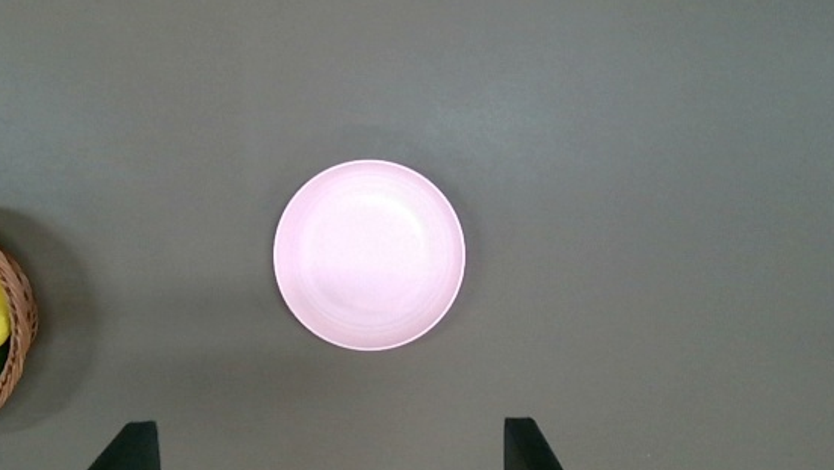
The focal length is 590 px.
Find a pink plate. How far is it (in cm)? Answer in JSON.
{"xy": [370, 254], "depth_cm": 61.9}
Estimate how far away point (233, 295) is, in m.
0.628
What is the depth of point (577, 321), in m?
0.623
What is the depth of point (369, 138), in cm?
61.9
